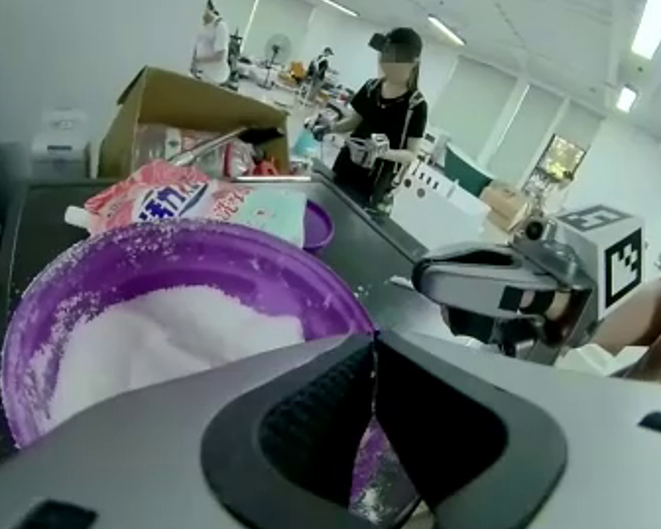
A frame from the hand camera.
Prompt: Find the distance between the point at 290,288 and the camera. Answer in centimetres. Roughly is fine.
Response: 20 centimetres from the camera.

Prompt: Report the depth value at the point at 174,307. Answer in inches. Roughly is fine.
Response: I'd say 7 inches.

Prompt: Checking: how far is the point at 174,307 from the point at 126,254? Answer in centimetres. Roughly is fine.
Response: ~5 centimetres

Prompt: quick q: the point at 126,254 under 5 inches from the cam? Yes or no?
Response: no

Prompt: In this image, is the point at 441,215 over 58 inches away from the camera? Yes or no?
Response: yes

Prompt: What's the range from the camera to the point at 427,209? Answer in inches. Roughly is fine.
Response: Looks like 114 inches.

